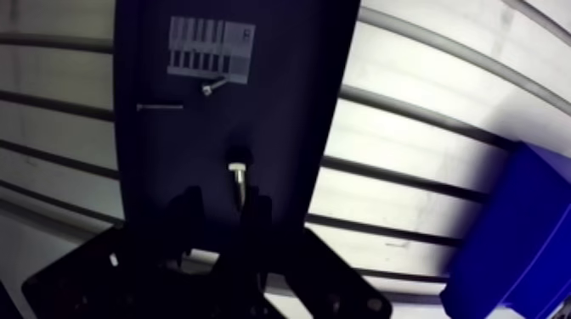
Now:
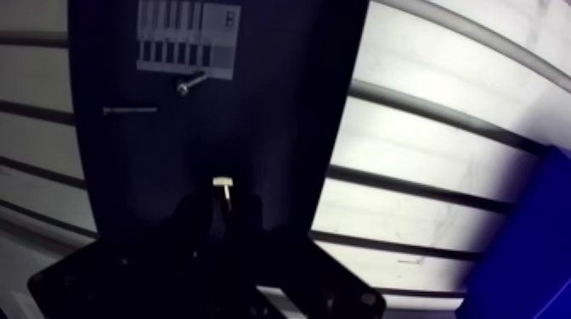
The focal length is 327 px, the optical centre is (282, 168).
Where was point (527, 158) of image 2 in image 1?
[498, 152]
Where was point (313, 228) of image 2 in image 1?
[310, 212]
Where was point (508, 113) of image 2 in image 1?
[477, 113]
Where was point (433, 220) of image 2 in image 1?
[415, 206]
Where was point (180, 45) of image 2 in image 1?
[205, 55]
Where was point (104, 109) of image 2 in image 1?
[138, 106]
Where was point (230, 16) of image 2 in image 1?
[247, 33]
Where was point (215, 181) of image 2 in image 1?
[230, 167]
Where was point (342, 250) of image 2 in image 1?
[336, 233]
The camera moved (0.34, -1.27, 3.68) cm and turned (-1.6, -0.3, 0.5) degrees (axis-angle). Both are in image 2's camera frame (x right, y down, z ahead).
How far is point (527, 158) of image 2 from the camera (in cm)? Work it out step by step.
Match in image 1: (498, 152)
Lens distortion: too large to triangulate
Depth ≈ 17.2 cm
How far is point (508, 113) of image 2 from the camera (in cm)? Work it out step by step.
Match in image 1: (477, 113)
Lens distortion: too large to triangulate
Depth ≈ 15.6 cm
